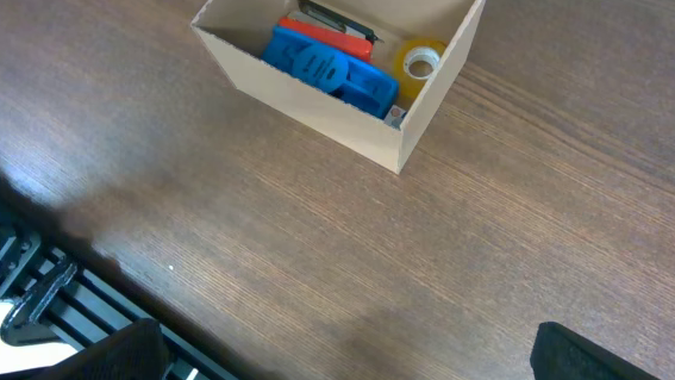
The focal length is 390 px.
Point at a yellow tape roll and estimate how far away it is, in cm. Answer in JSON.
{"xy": [418, 55], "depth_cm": 37.5}
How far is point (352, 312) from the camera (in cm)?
33.7
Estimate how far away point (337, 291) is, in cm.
34.3
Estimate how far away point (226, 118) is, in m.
0.40
